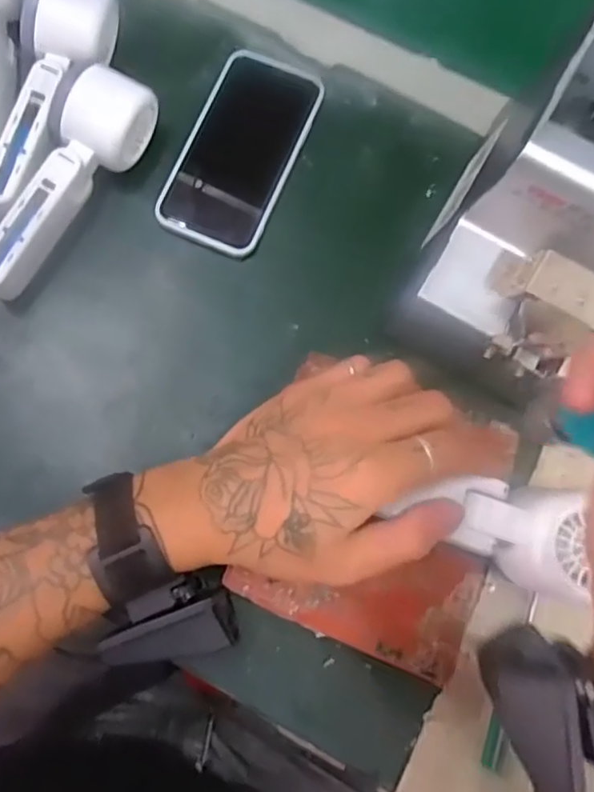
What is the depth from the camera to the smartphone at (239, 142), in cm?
43.2
